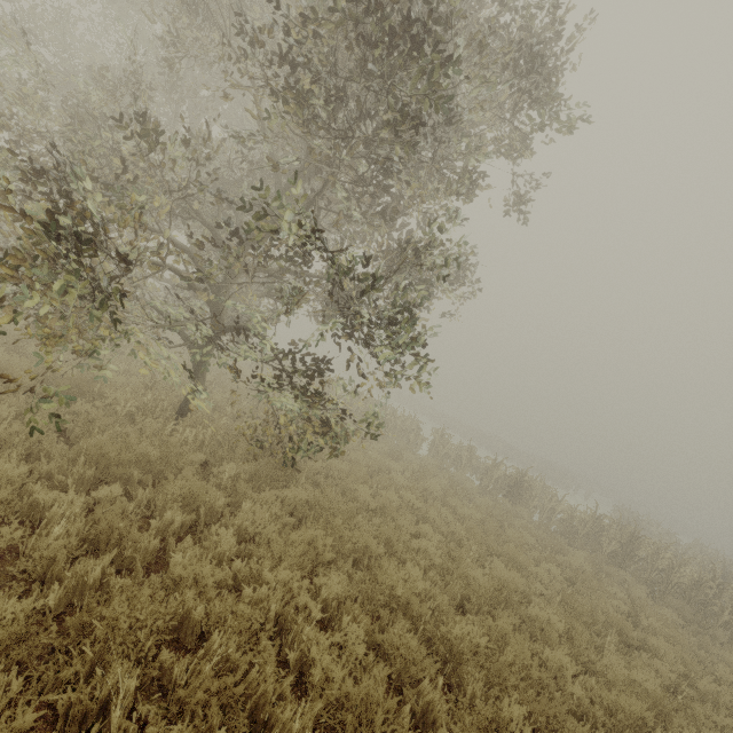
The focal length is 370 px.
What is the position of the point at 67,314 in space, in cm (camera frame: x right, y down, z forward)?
(-318, -55, 389)

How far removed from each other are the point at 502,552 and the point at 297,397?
21.5 ft

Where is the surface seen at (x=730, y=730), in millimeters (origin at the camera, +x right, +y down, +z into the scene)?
(5527, 5527, 5570)

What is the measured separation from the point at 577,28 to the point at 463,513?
10.8m

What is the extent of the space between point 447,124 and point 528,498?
581 inches

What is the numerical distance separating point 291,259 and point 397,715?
5783 mm

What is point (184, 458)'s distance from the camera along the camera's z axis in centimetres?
586

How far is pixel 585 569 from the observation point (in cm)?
1076

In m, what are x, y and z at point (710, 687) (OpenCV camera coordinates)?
(5.94, 5.54, 6.32)

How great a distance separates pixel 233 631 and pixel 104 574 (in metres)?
1.40

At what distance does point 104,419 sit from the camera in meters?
5.75

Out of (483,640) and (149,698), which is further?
(483,640)

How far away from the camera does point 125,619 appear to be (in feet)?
9.11

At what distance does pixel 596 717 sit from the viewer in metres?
4.70

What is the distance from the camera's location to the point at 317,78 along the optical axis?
4.19 metres

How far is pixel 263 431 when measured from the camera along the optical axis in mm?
6723

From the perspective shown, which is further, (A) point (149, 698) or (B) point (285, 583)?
(B) point (285, 583)

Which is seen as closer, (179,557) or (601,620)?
(179,557)

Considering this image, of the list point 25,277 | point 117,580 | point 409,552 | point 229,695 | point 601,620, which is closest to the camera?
point 229,695

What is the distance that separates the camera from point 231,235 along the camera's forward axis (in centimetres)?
537

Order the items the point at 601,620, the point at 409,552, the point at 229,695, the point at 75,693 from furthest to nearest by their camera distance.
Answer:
the point at 601,620 → the point at 409,552 → the point at 229,695 → the point at 75,693

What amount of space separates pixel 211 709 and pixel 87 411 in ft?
19.7

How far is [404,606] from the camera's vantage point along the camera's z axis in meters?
5.03
